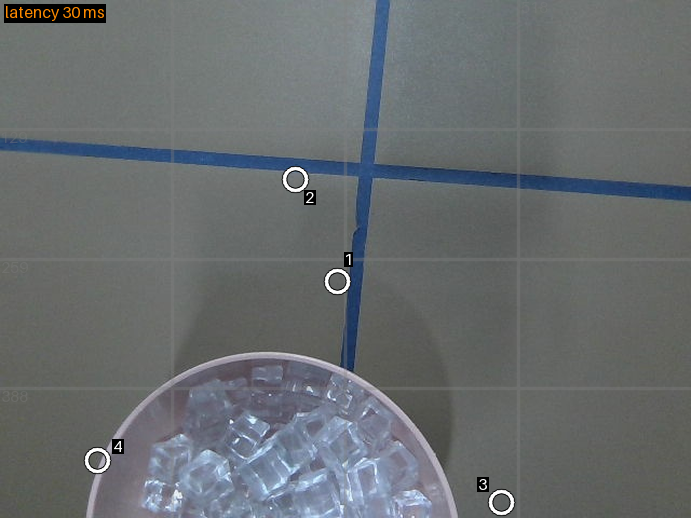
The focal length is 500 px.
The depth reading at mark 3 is 35 cm.
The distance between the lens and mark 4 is 37 cm.
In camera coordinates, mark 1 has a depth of 36 cm.
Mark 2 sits 37 cm from the camera.
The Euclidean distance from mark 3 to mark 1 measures 19 cm.
